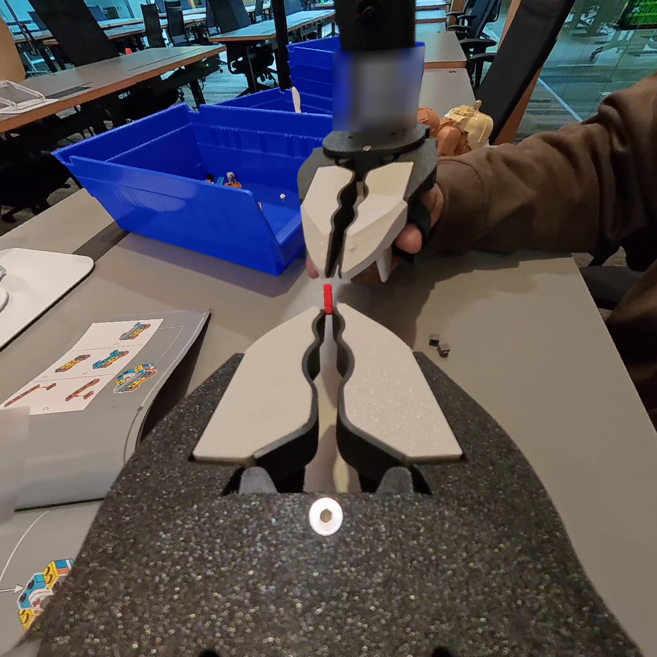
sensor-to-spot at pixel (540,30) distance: 26.4 in
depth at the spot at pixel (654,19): 127.6 in
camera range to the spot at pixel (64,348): 10.4 in
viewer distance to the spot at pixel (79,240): 15.2 in
